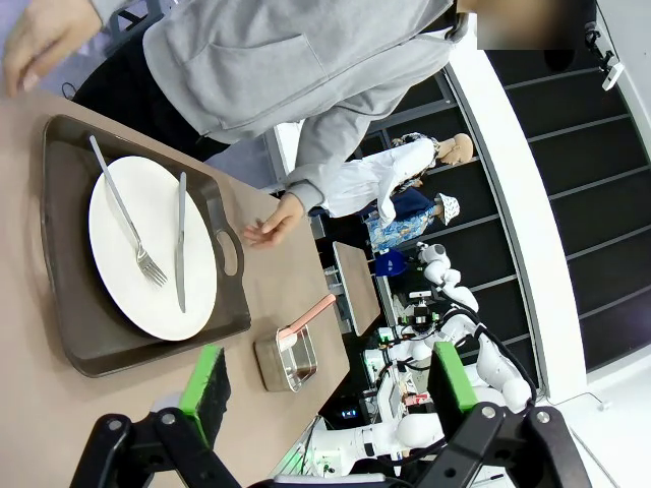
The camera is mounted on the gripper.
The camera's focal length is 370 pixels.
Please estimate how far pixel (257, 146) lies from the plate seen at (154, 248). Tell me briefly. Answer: About 3.072 meters.
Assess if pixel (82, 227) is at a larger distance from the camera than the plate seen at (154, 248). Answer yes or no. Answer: No
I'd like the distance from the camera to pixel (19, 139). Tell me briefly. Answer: Maybe 0.282 meters.
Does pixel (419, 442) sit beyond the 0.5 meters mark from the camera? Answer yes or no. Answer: Yes
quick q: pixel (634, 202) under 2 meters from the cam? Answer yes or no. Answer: No
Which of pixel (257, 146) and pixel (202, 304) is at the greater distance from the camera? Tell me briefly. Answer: Pixel (257, 146) is further away.
